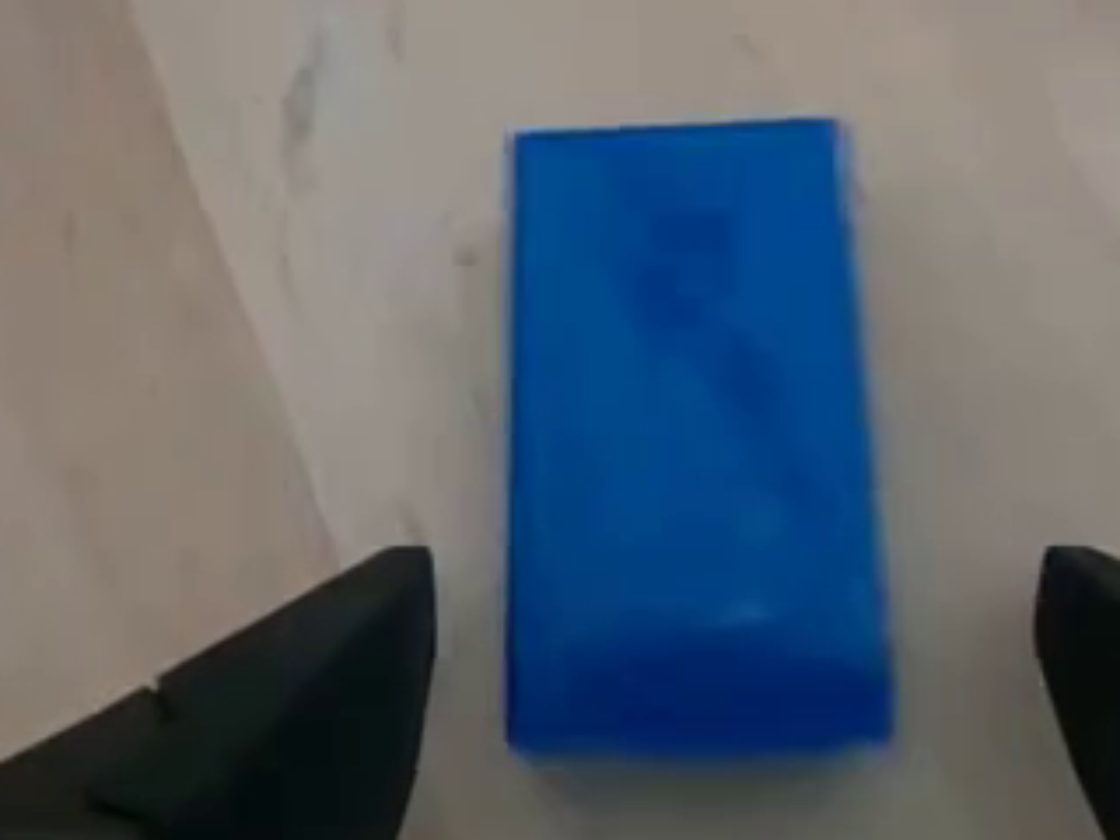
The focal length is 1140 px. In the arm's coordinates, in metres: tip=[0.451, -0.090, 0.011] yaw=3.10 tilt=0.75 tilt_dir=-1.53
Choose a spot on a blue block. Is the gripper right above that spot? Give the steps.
Blue block: at (691, 428)
Spot straight below the gripper: (737, 589)
Offset right in the image ≈ -0.005 m
Offset up in the image ≈ 0.013 m
Image right, in the arm's axes = (cos(yaw), sin(yaw)) = (cos(3.10), sin(3.10)) = (-0.999, 0.042)
Image up, in the arm's axes = (-sin(yaw), cos(yaw)) = (-0.042, -0.999)
Move = offset right * image right + offset up * image up = -0.005 * (-0.999, 0.042) + 0.013 * (-0.042, -0.999) = (0.004, -0.013) m
New position = tip + move = (0.451, -0.090) + (0.004, -0.013) = (0.455, -0.103) m
Distance to move = sqrt(0.004^2 + (-0.013)^2) = 0.014 m
Lined up (within 0.02 m)? 0.014 < 0.02, so yes
